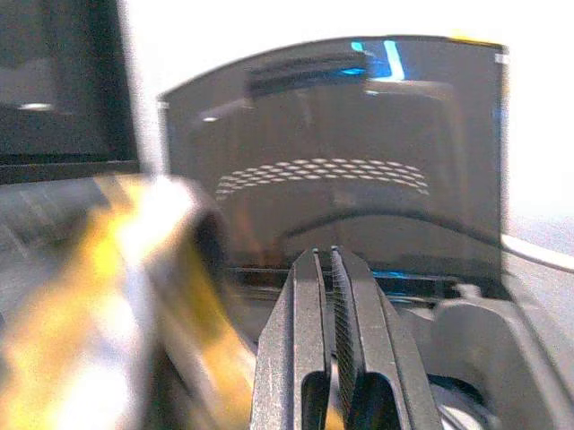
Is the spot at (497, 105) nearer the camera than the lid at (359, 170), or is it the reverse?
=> I'd say the spot at (497, 105).
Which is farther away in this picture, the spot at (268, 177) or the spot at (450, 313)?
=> The spot at (268, 177) sits farther back.
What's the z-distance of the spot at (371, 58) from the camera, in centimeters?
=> About 39.8 cm.
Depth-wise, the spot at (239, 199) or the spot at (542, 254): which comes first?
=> That's the spot at (542, 254).
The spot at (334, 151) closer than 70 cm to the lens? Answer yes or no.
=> Yes
